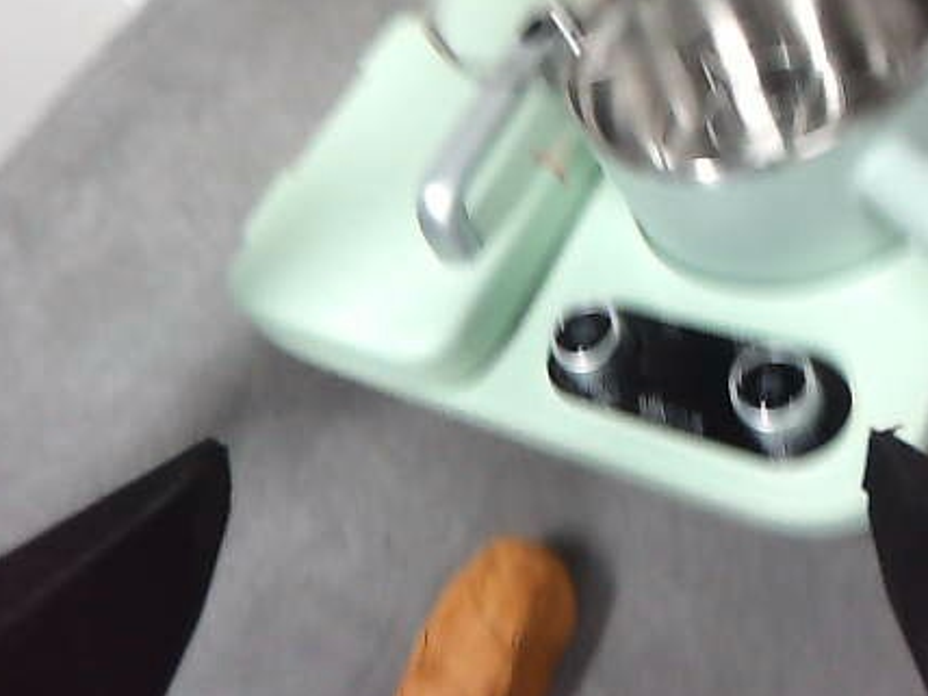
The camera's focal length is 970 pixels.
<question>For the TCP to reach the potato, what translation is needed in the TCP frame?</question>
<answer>Left by 2.0 cm / down by 21.2 cm / forward by 19.6 cm</answer>
